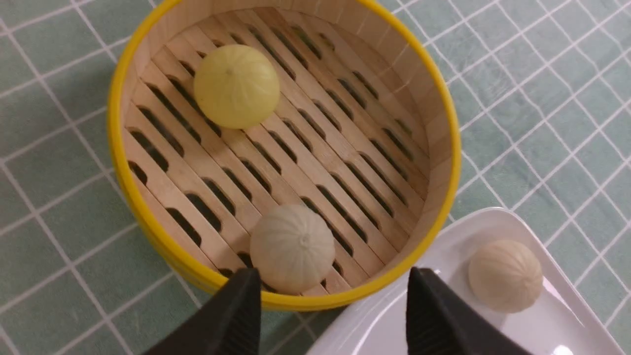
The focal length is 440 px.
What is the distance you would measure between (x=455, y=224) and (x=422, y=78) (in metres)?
0.112

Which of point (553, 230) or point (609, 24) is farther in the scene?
point (609, 24)

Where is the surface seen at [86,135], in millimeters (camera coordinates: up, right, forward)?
(33, -163, 314)

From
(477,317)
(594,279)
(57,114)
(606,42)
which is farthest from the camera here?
(606,42)

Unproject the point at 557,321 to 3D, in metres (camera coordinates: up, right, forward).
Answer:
(-0.111, 0.192, 0.359)

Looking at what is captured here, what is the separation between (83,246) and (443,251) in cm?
25.3

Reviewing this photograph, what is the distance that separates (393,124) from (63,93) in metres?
0.240

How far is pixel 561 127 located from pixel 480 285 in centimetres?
19.8

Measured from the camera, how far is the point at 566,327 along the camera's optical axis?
0.361 metres

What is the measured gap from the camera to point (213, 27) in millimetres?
323

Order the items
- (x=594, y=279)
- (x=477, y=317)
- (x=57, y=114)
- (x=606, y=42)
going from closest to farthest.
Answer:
1. (x=477, y=317)
2. (x=57, y=114)
3. (x=594, y=279)
4. (x=606, y=42)

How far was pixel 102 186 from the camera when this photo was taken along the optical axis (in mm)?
307

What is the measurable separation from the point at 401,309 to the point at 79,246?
0.224m

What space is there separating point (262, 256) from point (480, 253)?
170mm

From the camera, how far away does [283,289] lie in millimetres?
258

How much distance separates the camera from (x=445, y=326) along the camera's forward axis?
0.087m

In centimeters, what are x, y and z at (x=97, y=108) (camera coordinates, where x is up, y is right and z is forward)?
(5.4, -15.8, 32.1)

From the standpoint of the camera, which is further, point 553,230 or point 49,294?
point 553,230

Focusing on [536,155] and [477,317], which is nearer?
[477,317]

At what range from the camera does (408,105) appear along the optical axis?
336 millimetres

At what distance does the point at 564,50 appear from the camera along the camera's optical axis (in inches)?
18.01

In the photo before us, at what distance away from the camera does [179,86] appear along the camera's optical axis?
0.314 m

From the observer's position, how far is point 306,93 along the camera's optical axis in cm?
33.0
